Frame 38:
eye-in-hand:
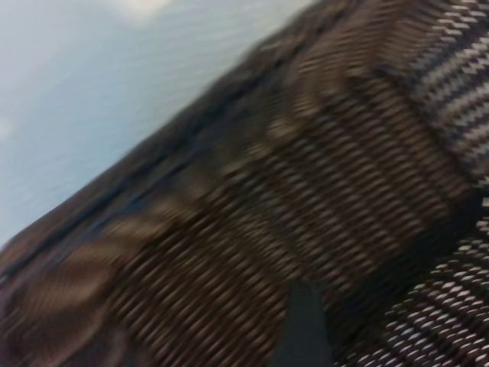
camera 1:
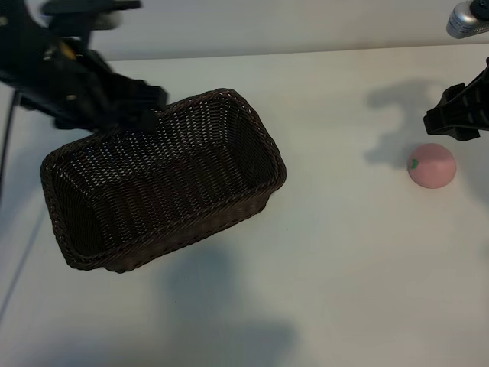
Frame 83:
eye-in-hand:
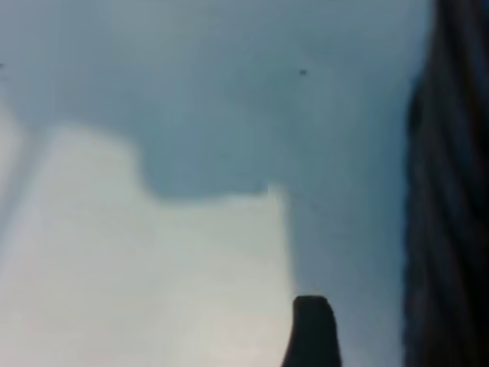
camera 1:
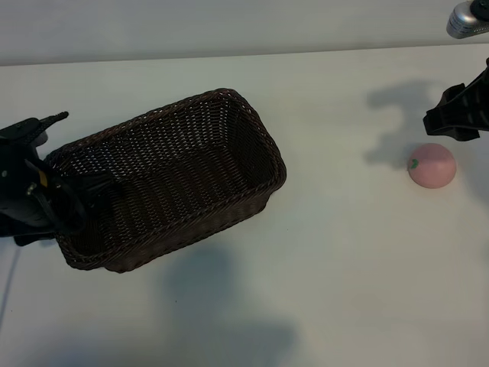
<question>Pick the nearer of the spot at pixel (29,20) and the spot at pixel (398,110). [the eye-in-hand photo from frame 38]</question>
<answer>The spot at pixel (29,20) is closest.</answer>
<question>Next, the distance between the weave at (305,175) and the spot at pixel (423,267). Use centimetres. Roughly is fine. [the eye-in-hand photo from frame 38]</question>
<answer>Somewhere around 12 centimetres.</answer>
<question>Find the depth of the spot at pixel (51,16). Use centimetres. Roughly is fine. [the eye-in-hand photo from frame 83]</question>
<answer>Roughly 16 centimetres.</answer>
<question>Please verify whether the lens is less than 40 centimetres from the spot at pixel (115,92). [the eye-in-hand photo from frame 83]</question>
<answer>Yes.</answer>
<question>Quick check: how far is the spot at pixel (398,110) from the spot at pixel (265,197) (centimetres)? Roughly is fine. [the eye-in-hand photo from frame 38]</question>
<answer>Best guess: 12 centimetres.</answer>
